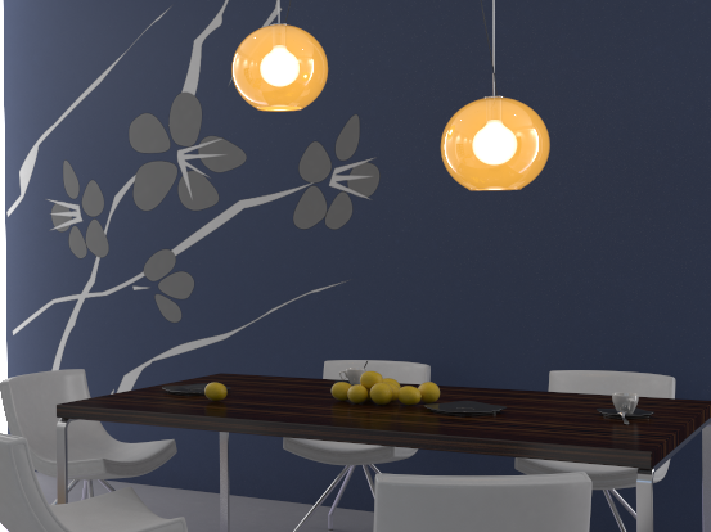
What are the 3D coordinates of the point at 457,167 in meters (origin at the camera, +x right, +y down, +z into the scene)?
(0.33, -0.33, 3.82)

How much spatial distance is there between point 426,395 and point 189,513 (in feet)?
7.06

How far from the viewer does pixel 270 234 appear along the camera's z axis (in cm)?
600

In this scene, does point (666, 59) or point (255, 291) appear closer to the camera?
point (666, 59)

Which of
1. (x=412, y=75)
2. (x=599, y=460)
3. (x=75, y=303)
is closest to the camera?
(x=599, y=460)

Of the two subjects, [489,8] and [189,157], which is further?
[189,157]

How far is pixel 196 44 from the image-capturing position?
6.17 m

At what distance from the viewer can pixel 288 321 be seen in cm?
597

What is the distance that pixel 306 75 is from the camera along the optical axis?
410cm

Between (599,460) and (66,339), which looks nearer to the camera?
(599,460)

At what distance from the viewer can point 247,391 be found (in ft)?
14.4

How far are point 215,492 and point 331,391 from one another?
204 cm

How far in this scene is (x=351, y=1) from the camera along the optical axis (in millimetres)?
5777

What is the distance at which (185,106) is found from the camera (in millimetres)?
6209

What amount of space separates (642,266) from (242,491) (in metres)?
2.40

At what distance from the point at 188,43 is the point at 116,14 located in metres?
0.53

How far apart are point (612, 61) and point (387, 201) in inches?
49.2

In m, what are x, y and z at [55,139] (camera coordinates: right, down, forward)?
(-1.77, -0.75, 6.60)

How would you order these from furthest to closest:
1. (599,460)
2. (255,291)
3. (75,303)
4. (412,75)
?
(75,303) → (255,291) → (412,75) → (599,460)

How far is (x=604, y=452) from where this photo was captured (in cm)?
319

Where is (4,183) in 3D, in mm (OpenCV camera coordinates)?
(-2256, -534, 7161)

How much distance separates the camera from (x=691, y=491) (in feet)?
16.9

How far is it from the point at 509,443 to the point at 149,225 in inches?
137
